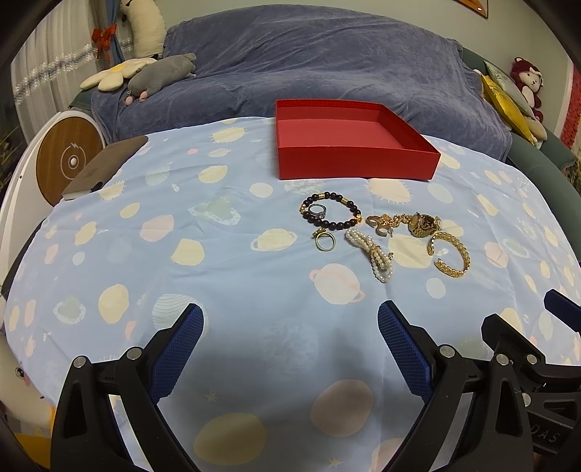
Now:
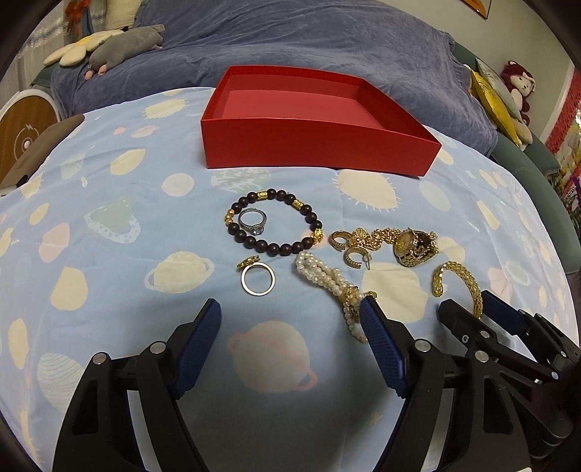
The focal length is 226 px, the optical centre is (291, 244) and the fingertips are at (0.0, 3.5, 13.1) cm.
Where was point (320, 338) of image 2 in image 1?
[364, 273]
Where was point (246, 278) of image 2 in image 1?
[318, 241]
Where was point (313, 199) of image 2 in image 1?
[354, 197]
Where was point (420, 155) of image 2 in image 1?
[426, 165]
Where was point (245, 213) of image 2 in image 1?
[312, 206]
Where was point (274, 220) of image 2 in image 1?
[331, 210]
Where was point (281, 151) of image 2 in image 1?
[330, 167]
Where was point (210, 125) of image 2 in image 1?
[283, 150]
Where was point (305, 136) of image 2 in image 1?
[345, 157]
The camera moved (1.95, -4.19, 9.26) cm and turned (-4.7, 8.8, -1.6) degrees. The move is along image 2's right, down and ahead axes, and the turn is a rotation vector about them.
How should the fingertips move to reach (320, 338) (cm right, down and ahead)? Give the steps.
Same point in image 1: (364, 273)
Lens distortion: small
With the camera's turn undone = (364, 273) rotated by (4.7, -8.8, 1.6) degrees = (326, 255)
Disparity in y = 255 - 338 = -83 px
Pixels from centre = 255 - 244 = 11 px
Depth = (focal length · move down - pixels from centre · move ahead) / disparity = (226 · (-4.19) - 11 · 9.26) / (-83) = (-946.94 - 101.86) / (-83) = -1048.8 / (-83) = 12.6 cm
Right of the camera ≈ 1.7 cm
Down from the camera ≈ 5.6 cm
Offset = (right, down, depth) - fingertips = (1.7, 5.6, 12.6) - (0.0, 3.5, 13.1) = (1.7, 2.1, -0.5) cm
Between the fingers? no
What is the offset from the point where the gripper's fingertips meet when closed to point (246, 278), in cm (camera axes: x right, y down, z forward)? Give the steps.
Same point in image 1: (318, 241)
Lens distortion: small
With the camera's turn undone = (318, 241) rotated by (4.7, -8.8, 1.6) degrees = (284, 223)
Disparity in y = 223 - 278 = -55 px
Pixels from centre = 223 - 244 = -21 px
Depth = (focal length · move down - pixels from centre · move ahead) / disparity = (226 · (-4.19) - (-21) · 9.26) / (-55) = (-946.94 - (-194.46)) / (-55) = -752.48 / (-55) = 13.7 cm
Right of the camera = (x - centre x) · depth / focal length = (246 - 291) · 13.7 / 226 = -2.7 cm
Down from the camera = (y - centre y) · depth / focal length = (278 - 244) · 13.7 / 226 = 2.1 cm
Offset = (right, down, depth) - fingertips = (-2.7, 2.1, 13.7) - (0.0, 3.5, 13.1) = (-2.7, -1.4, 0.6) cm
Between the fingers? maybe
